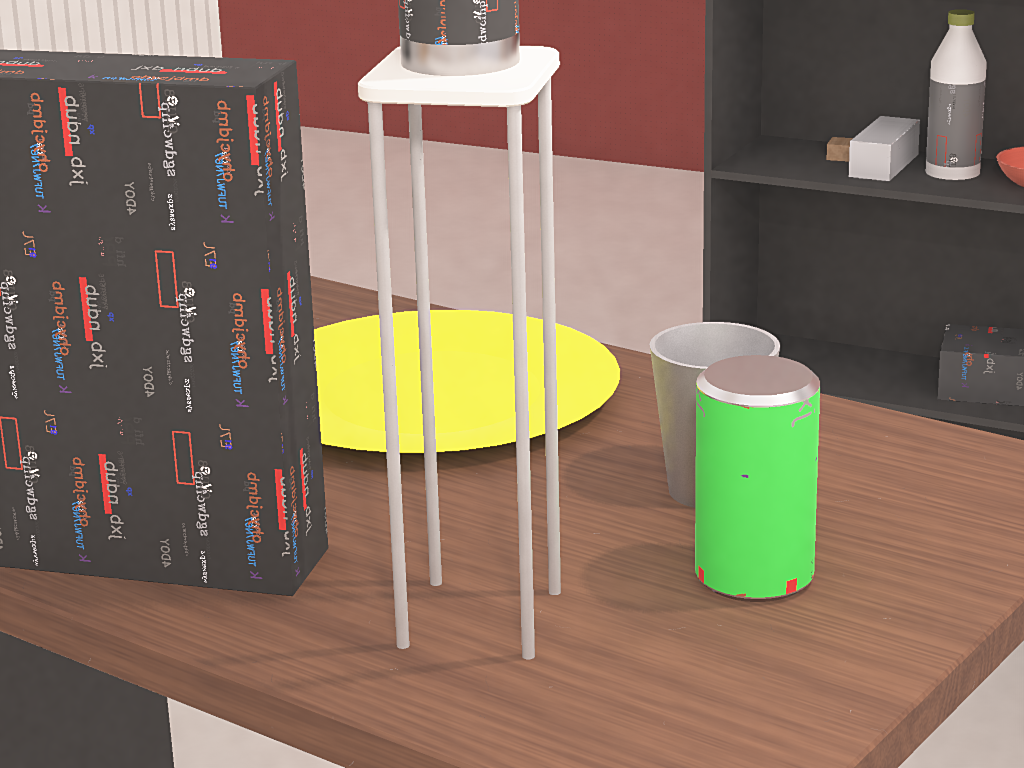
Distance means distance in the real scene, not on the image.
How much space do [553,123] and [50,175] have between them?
3.522 meters

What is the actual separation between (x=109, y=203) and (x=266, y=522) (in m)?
0.194

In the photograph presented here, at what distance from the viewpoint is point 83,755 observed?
1904 millimetres

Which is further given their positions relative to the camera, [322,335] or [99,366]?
[322,335]

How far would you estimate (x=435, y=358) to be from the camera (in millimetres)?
1487

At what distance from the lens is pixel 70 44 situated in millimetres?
2310

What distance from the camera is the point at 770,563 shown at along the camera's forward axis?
1.137 metres

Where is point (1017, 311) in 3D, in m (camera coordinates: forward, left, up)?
(2.634, -0.632, 0.091)

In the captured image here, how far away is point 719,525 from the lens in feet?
3.732

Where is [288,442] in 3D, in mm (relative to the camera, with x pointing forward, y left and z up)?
(1144, 121, -32)

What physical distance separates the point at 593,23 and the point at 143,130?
3449 mm

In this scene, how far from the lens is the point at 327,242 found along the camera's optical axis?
4.091 metres

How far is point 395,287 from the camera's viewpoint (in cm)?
383.9

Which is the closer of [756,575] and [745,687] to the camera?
[745,687]

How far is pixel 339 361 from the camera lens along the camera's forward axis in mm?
1478

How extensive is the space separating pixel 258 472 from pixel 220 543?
52 millimetres

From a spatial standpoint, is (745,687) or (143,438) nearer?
(745,687)

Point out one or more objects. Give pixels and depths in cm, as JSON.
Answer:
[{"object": "can", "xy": [756, 477], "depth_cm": 111.7}]
